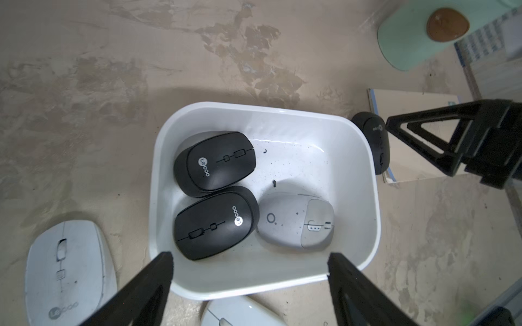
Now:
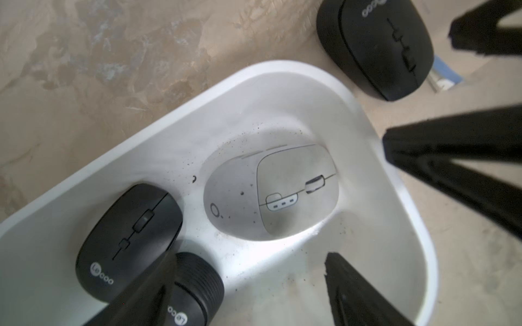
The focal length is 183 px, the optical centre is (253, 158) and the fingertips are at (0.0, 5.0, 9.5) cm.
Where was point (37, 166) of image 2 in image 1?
[173, 82]
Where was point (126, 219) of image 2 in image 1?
[230, 145]
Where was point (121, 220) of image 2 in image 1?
[227, 144]
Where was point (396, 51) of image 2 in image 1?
[379, 152]
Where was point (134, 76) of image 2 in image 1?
[258, 79]
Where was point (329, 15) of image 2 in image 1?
[358, 120]
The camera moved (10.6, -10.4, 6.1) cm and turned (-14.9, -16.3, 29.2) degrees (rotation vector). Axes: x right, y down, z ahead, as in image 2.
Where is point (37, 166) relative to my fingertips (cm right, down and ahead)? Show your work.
In image 1: (173, 82)
Lens distortion: small
With the camera's turn undone = (173, 82) rotated by (14.9, 16.3, -29.2) degrees = (184, 72)
Shift in x = 184 - 37 = 147 px
Pixels from centre = 184 - 253 = -69 px
Depth = (focal length · move right - pixels from centre · move ahead) / shift = (183 · 10.6 - (-69) · 6.1) / 147 = (1939.8 - (-420.9)) / 147 = 2360.7 / 147 = 16.1 cm
Right of the camera = (x - centre x) · depth / focal length = (37 - 253) · 16.1 / 183 = -19.0 cm
Down from the camera = (y - centre y) · depth / focal length = (166 - 158) · 16.1 / 183 = 0.7 cm
Offset = (right, down, depth) - fingertips = (-19.0, 0.7, 16.1) - (0.0, 5.0, 9.5) = (-19.0, -4.3, 6.6) cm
Would closing now pinch that exact spot? no
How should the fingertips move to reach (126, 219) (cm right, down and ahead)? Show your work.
In image 1: (230, 145)
Lens distortion: small
With the camera's turn undone = (230, 145) rotated by (14.9, 16.3, -29.2) degrees = (264, 97)
Shift in x = 264 - 126 = 138 px
Pixels from centre = 264 - 253 = 11 px
Depth = (focal length · move right - pixels from centre · move ahead) / shift = (183 · 10.6 - 11 · 6.1) / 138 = (1939.8 - 67.1) / 138 = 1872.7 / 138 = 13.6 cm
Right of the camera ≈ -9.4 cm
Down from the camera ≈ 4.3 cm
Offset = (right, down, depth) - fingertips = (-9.4, 4.3, 13.6) - (0.0, 5.0, 9.5) = (-9.4, -0.7, 4.1) cm
Would closing now pinch that exact spot? no
